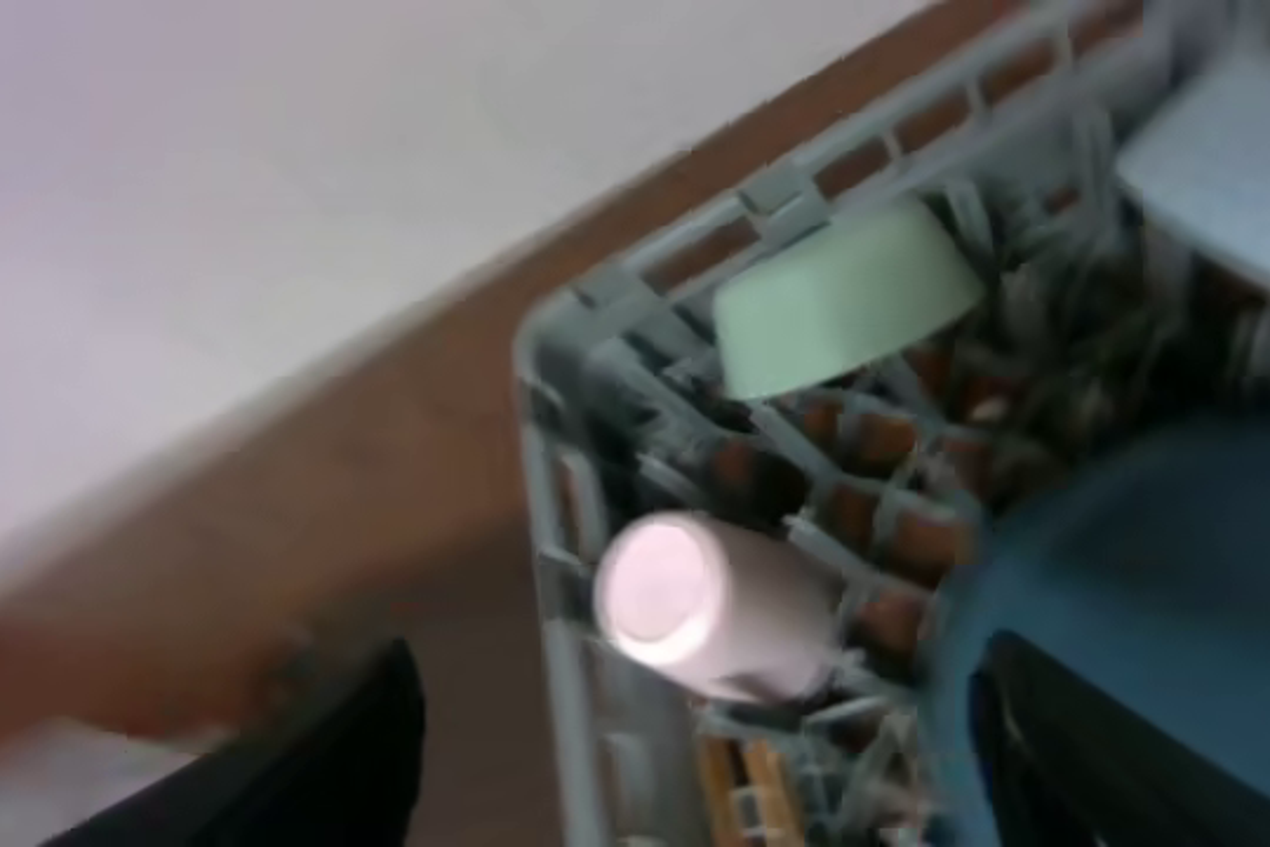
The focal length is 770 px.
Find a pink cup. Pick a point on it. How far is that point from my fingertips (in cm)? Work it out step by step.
Where the fingertips would meet: pixel (682, 700), depth: about 9.5 cm
Pink cup: pixel (716, 601), depth: about 26.9 cm
Forward = object depth - fingertip depth = 26.9 - 9.5 = 17.4 cm
Right of the fingertips: about 1.1 cm
Down from the fingertips: about 2.9 cm
Straight-line distance = sqrt(forward^2 + right^2 + down^2) = sqrt(17.4^2 + 1.1^2 + 2.9^2) = 17.7 cm
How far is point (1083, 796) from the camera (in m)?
0.07
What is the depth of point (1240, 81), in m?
0.23
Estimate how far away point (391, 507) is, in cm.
54.5
